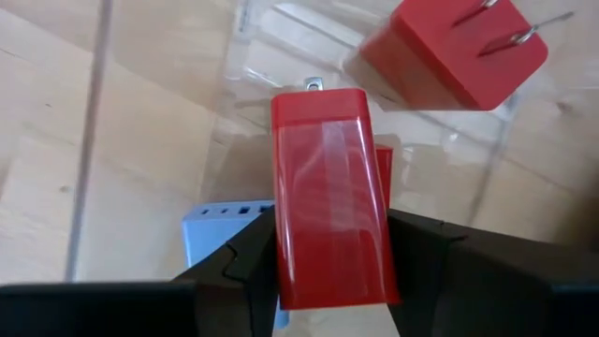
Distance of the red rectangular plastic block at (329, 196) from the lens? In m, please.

It's 0.080 m away.

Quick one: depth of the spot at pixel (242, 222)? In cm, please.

Roughly 12.8 cm.

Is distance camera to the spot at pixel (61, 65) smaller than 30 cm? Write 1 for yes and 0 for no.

1

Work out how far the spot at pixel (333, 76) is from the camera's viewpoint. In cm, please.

Somewhere near 15.3 cm.

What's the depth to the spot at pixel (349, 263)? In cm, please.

Estimated at 7.7 cm.

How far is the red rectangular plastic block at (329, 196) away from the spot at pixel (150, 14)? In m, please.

Approximately 0.133 m.

